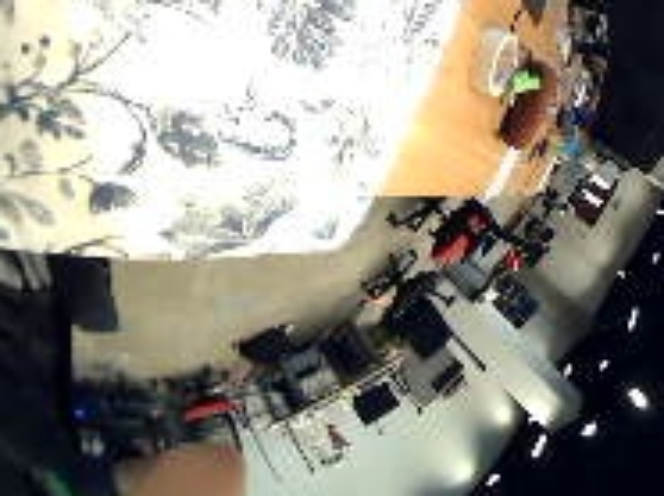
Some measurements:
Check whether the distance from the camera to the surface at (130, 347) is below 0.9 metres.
no
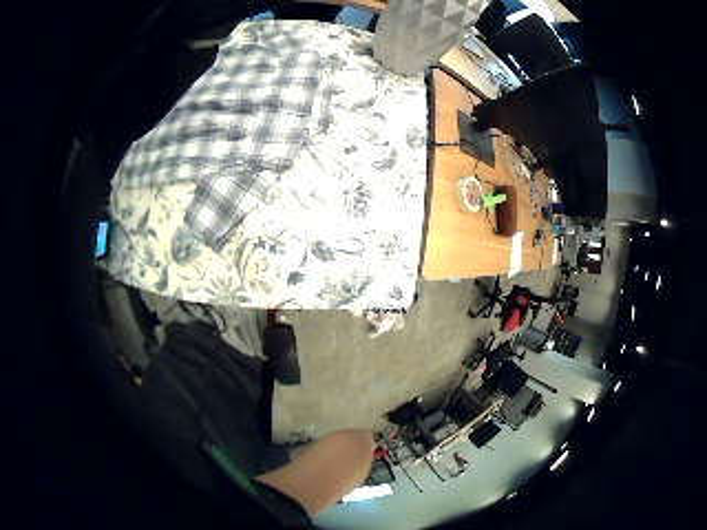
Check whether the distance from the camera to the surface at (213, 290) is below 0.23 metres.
no
